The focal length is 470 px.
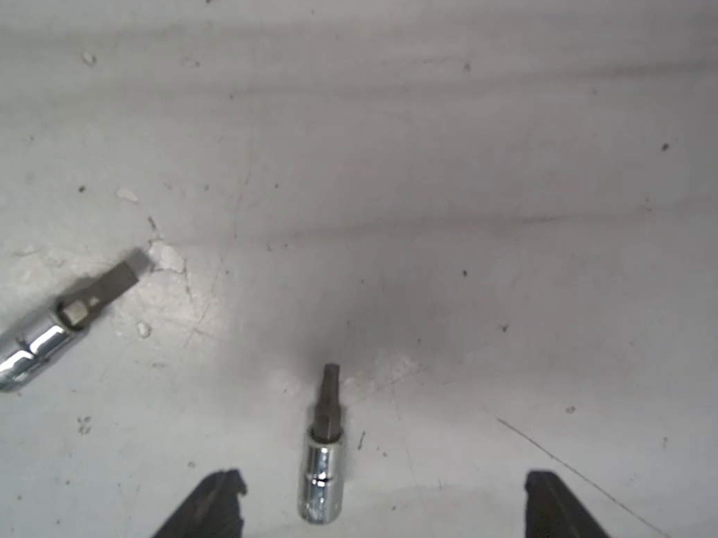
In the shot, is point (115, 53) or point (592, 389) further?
point (592, 389)

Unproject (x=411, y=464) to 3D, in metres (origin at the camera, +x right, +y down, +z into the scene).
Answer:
(0.015, 0.050, 0.134)

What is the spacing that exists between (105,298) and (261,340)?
0.04 m

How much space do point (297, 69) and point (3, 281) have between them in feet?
0.27

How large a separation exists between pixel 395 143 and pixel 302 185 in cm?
2.3

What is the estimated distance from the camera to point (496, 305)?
4.72 inches

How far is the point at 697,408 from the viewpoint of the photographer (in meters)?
0.13

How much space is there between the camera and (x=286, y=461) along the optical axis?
0.13 m

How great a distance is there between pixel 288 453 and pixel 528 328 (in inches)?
2.81

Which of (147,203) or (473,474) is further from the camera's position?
(473,474)

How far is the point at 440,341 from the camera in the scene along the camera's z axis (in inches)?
4.82

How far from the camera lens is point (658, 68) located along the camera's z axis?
0.338ft

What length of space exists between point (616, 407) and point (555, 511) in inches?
2.49

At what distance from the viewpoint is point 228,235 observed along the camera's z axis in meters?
0.11

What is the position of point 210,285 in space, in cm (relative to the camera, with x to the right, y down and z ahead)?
(-3.5, 0.3, 11.5)

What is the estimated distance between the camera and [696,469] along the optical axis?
0.457 feet

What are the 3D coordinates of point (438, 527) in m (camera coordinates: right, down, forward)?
(0.024, 0.070, 0.141)

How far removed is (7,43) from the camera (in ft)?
0.32

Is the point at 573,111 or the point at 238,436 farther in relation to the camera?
the point at 238,436

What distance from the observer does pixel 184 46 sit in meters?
0.10

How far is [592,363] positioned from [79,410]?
0.439ft
